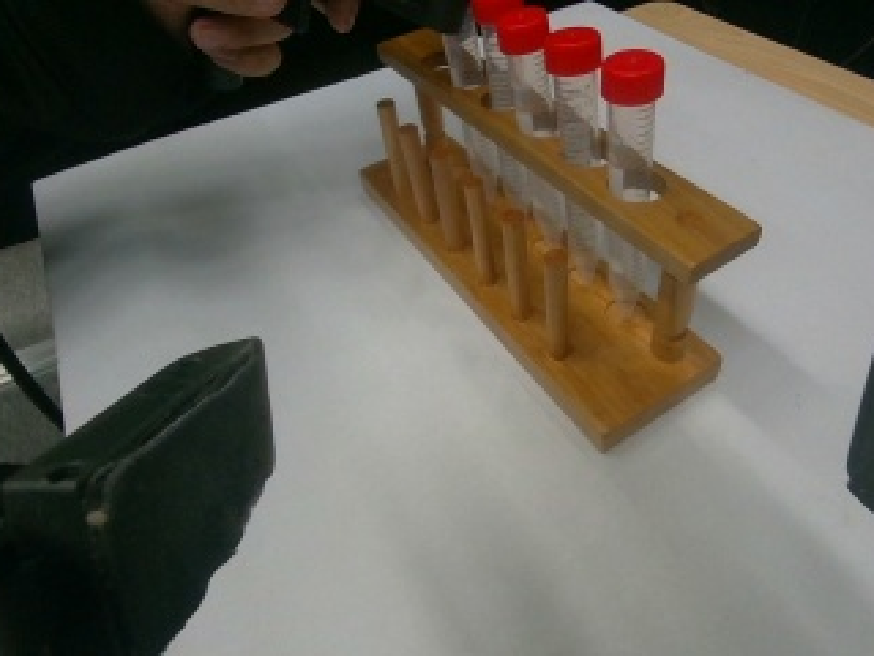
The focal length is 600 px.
- Does the wooden tube rack located at (621, 367) need to move down or up in the image so that it reaches the red cap located at (635, 66)?
A: down
B: up
- B
- Is the red cap located at (635, 66) more than 30 millimeters wide from edge to edge?
A: Yes
B: No
- B
